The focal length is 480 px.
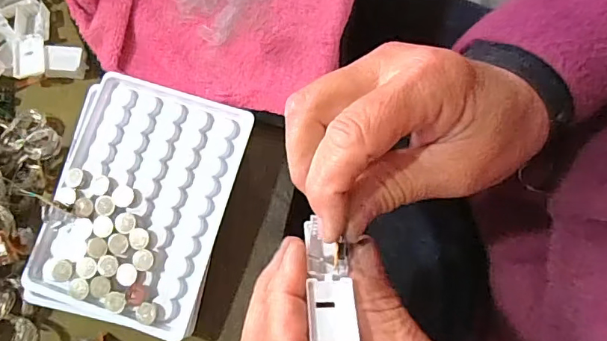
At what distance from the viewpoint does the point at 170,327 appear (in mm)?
259

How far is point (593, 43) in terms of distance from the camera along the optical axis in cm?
24.5

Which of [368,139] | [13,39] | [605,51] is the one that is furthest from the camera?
[13,39]

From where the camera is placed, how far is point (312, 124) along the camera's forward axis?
21.6cm

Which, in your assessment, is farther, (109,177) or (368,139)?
(109,177)

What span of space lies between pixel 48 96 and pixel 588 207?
31.3 centimetres

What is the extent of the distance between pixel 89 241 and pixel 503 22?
0.843 ft

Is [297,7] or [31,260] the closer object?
[31,260]

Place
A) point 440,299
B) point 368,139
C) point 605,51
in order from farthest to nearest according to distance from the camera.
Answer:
point 440,299
point 605,51
point 368,139

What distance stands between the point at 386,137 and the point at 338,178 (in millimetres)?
25

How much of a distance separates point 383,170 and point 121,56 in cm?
18.4

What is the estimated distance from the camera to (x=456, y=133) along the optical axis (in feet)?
0.709

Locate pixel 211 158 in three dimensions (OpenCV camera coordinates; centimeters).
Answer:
(-5.3, -0.7, 27.3)

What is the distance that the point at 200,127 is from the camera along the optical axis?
275 millimetres

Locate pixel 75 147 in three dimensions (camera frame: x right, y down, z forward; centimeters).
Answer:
(-13.2, -1.3, 26.7)

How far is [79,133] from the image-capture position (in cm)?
27.1

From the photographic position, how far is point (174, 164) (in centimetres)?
27.2

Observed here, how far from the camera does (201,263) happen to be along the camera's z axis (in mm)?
268

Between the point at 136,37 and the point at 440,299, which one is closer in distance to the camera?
the point at 136,37

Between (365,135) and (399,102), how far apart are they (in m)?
0.019

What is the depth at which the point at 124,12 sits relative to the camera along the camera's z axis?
11.55 inches

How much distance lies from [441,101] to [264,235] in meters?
0.136

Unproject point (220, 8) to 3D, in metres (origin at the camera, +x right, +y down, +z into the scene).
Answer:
(-0.055, -0.108, 0.310)
